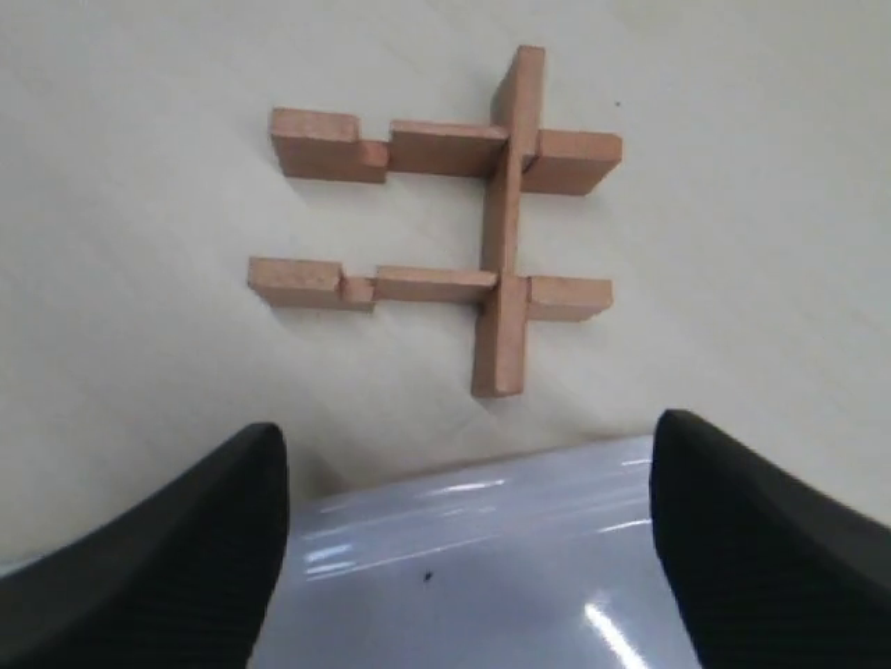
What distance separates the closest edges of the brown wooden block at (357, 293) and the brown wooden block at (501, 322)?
2 cm

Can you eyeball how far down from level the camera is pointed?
80 degrees

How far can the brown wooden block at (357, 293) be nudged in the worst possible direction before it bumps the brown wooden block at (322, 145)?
3 cm

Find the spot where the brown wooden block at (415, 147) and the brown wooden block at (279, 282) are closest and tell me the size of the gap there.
3 cm

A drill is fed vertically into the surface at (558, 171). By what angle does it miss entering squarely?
89 degrees

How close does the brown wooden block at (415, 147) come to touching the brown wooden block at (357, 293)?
3 cm

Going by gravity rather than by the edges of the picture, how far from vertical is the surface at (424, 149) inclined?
2 degrees

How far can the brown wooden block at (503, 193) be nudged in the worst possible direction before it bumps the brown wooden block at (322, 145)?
2 cm

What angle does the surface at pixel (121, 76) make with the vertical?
90 degrees

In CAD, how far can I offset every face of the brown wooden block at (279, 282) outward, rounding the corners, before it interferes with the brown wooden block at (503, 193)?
3 cm

